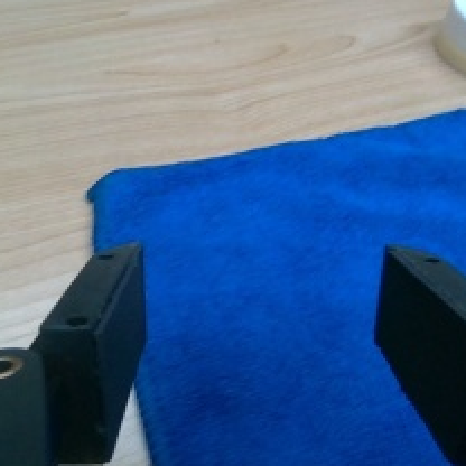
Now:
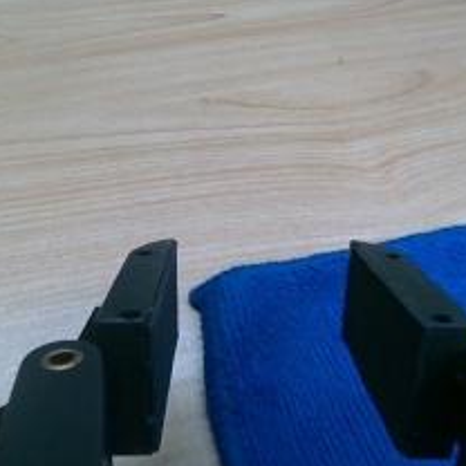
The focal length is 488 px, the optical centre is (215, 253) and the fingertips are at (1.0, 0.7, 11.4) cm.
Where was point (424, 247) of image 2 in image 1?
[263, 156]
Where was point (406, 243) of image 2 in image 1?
[250, 154]
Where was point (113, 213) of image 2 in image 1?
[33, 148]
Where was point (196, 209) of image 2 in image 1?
[95, 143]
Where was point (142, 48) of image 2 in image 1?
[60, 38]
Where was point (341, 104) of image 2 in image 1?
[214, 69]
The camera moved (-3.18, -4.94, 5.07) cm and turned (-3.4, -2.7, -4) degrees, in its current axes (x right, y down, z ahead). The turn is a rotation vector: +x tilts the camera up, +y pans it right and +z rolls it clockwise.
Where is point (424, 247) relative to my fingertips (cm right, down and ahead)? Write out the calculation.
In image 1: (263, 156)
Lens distortion: small
With the camera's turn undone = (263, 156) rotated by (3.4, 2.7, 4) degrees = (295, 129)
Shift in x = 295 − 424 = -129 px
Pixels from centre = 295 − 215 = 80 px
Depth = (focal length × move right − pixels from centre × move ahead) ÷ shift = (488 × (-3.18) − 80 × 5.07) ÷ (-129) = (-1551.84 − 405.6) ÷ (-129) = -1957.44 ÷ (-129) = 15.2 cm
Right of the camera = (x − centre x) × depth ÷ focal length = (424 − 215) × 15.2 ÷ 488 = 6.5 cm
Down from the camera = (y − centre y) × depth ÷ focal length = (247 − 253) × 15.2 ÷ 488 = -0.2 cm
From the fingertips = (right, down, depth) − fingertips = (6.5, -0.2, 15.2) − (1.0, 0.7, 11.4) = (5.5, -0.9, 3.8) cm
Would closing now pinch that exact spot? no
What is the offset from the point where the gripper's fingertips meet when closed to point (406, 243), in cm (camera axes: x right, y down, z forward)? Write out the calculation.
In image 1: (250, 154)
Lens distortion: small
With the camera's turn undone = (250, 154) rotated by (3.4, 2.7, 4) degrees = (282, 126)
Shift in x = 282 − 406 = -124 px
Pixels from centre = 282 − 215 = 67 px
Depth = (focal length × move right − pixels from centre × move ahead) ÷ shift = (488 × (-3.18) − 67 × 5.07) ÷ (-124) = (-1551.84 − 339.69) ÷ (-124) = -1891.53 ÷ (-124) = 15.3 cm
Right of the camera = (x − centre x) × depth ÷ focal length = (406 − 215) × 15.3 ÷ 488 = 6.0 cm
Down from the camera = (y − centre y) × depth ÷ focal length = (243 − 253) × 15.3 ÷ 488 = -0.3 cm
From the fingertips = (right, down, depth) − fingertips = (6.0, -0.3, 15.3) − (1.0, 0.7, 11.4) = (5.0, -1.0, 3.9) cm
Would closing now pinch that exact spot? no
